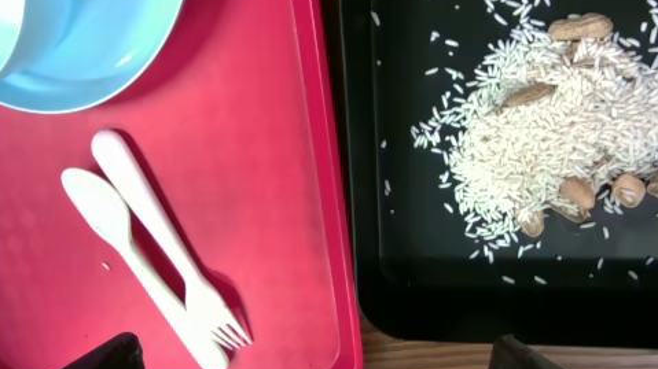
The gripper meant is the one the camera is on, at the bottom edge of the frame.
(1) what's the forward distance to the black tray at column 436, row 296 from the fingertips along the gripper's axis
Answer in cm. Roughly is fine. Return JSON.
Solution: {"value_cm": 13}
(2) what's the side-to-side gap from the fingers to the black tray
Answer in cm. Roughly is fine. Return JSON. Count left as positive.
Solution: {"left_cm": -7}
